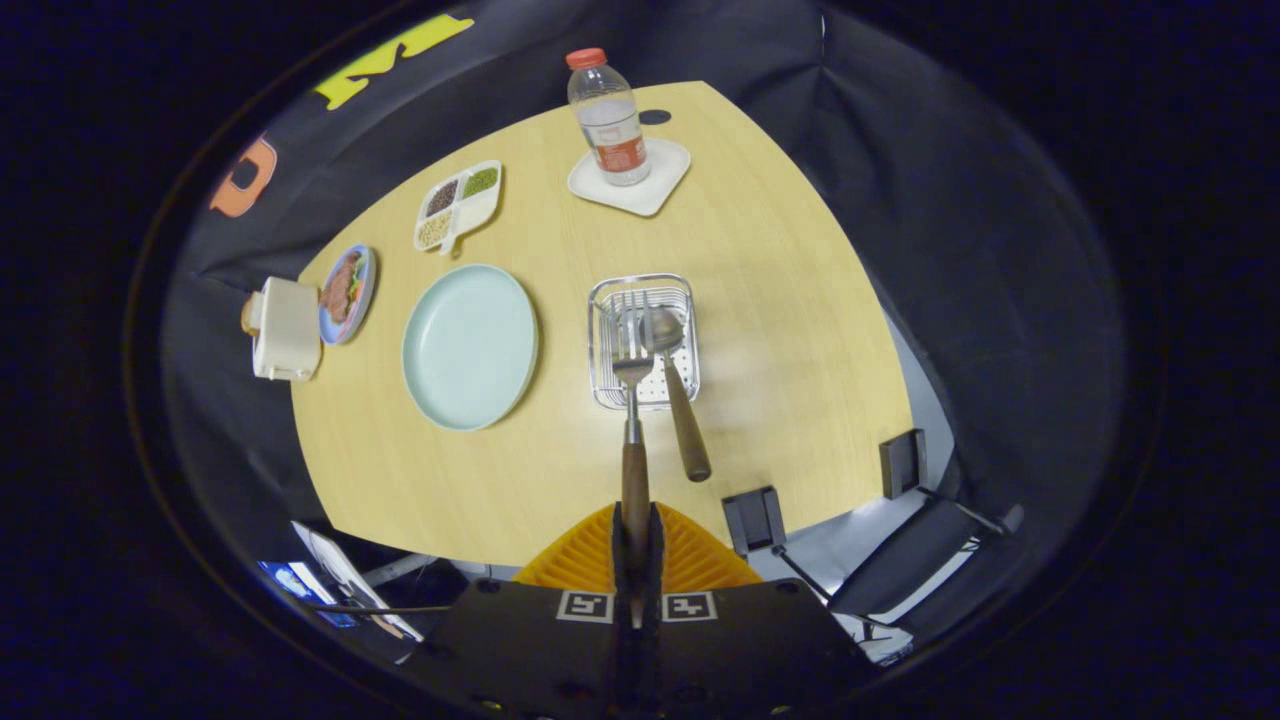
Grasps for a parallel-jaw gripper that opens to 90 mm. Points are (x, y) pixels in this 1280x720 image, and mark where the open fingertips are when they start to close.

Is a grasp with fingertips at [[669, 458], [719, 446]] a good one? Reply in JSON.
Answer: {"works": true}

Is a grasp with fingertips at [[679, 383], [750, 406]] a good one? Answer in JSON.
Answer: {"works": false, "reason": "misses"}

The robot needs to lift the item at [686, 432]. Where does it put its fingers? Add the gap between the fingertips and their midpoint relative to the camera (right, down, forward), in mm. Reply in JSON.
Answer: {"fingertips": [[642, 440], [732, 418]], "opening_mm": 52, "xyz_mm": [21, 40, 173]}

